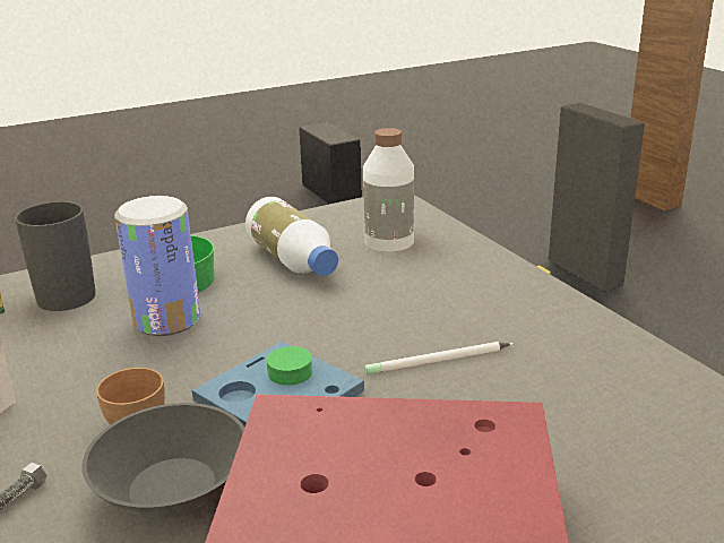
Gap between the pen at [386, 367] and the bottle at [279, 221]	16.6 cm
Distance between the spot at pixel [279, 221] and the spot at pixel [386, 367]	25.4 cm
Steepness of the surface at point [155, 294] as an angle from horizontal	90 degrees
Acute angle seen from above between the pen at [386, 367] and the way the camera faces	75 degrees
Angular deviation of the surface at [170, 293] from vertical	0 degrees
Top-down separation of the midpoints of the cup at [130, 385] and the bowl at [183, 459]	9.2 cm
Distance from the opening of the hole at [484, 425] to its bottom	0.6 cm
